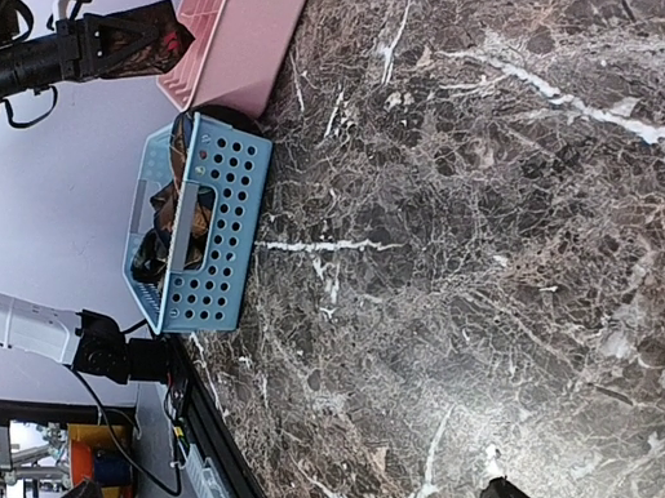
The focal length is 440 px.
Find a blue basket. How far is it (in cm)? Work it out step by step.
Pixel: (227, 163)
Endpoints: (172, 332), (214, 119)
Apparent span = √((214 - 172)² + (332 - 119)²) = 217 px
True span ≈ 19.8 cm
Depth = focal length · true span / apparent span = 440 · 19.8 / 217 = 40.1 cm
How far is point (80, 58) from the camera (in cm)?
36.3
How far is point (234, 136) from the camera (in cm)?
38.7
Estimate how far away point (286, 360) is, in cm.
35.0
